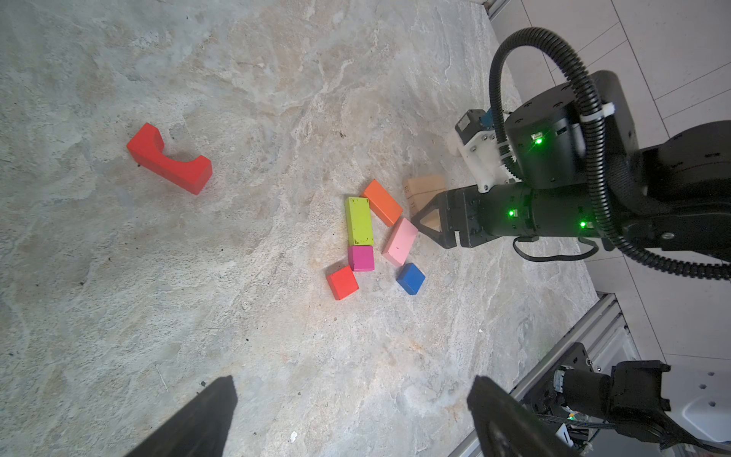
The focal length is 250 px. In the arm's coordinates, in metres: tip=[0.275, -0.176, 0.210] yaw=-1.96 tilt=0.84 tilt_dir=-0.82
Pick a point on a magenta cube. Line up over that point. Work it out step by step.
Magenta cube: at (361, 262)
Spot straight below the gripper: (267, 347)
Offset right in the picture ≈ 0.103 m
Offset up in the picture ≈ 0.090 m
Picture right, in the arm's axes = (cos(yaw), sin(yaw)) = (cos(-1.96), sin(-1.96)) = (-0.379, -0.925)
Picture up, in the arm's axes = (-sin(yaw), cos(yaw)) = (0.925, -0.379)
Move = offset right × picture right + offset up × picture up = 0.103 × (-0.379, -0.925) + 0.090 × (0.925, -0.379) = (0.044, -0.129) m
New position = tip + move = (0.275, -0.176) + (0.044, -0.129) = (0.319, -0.305) m
Length of the move = √(0.044² + (-0.129)²) = 0.136 m
Already lined up (within 0.02 m)? 0.136 ≥ 0.02, so no
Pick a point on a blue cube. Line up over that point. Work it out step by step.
Blue cube: at (409, 278)
Spot straight below the gripper: (267, 347)
Offset right in the picture ≈ 0.177 m
Offset up in the picture ≈ 0.076 m
Picture right, in the arm's axes = (cos(yaw), sin(yaw)) = (cos(-1.96), sin(-1.96)) = (-0.379, -0.925)
Picture up, in the arm's axes = (-sin(yaw), cos(yaw)) = (0.925, -0.379)
Move = offset right × picture right + offset up × picture up = 0.177 × (-0.379, -0.925) + 0.076 × (0.925, -0.379) = (0.003, -0.193) m
New position = tip + move = (0.275, -0.176) + (0.003, -0.193) = (0.278, -0.369) m
Length of the move = √(0.003² + (-0.193)²) = 0.193 m
Already lined up (within 0.02 m)? 0.193 ≥ 0.02, so no
